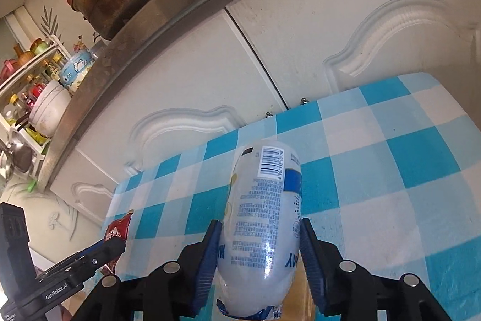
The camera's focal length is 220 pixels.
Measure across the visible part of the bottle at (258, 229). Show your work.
True size ~ 3.7 cm
Edge pixels: (222, 227), (299, 232)
Size in pixels = sqrt((299 - 222)**2 + (232 - 227)**2) = 77 px
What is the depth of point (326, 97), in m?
0.259
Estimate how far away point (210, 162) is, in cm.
29.2
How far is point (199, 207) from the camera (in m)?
0.248
